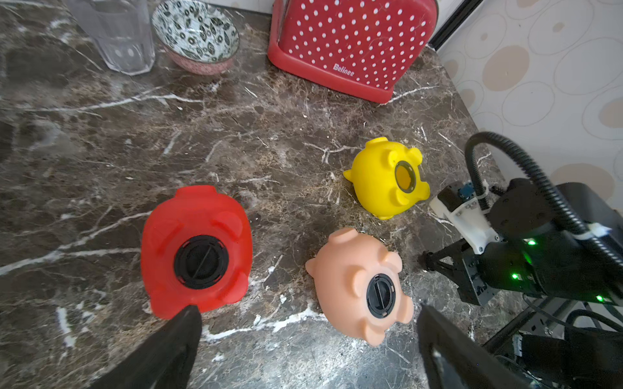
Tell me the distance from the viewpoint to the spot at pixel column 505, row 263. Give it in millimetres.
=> 262 mm
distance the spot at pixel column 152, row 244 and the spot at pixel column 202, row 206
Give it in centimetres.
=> 4.8 cm
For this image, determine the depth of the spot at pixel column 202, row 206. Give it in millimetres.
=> 206 mm
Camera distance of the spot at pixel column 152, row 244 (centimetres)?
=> 17.6 cm
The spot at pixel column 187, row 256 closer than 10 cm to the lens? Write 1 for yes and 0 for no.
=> 0
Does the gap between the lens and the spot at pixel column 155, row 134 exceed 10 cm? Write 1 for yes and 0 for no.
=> 1
